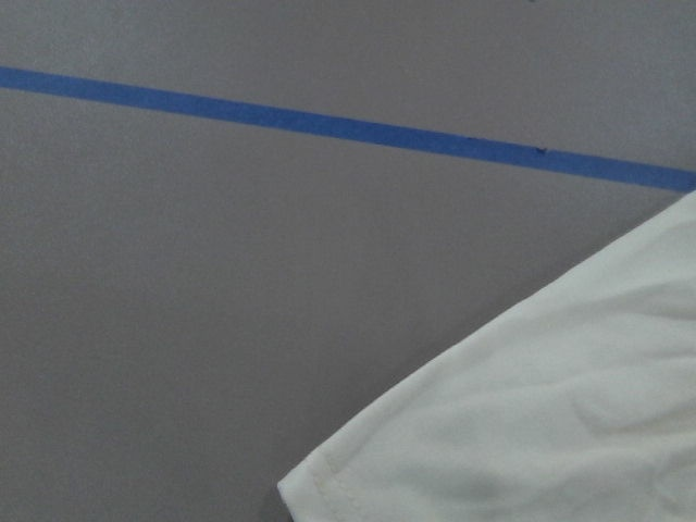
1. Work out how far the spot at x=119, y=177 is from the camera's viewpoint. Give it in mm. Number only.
194
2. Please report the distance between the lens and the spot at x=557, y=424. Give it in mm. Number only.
164
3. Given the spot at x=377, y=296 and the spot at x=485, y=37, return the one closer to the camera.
spot at x=377, y=296
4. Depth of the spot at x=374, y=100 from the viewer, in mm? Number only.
203
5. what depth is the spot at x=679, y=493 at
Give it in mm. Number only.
159
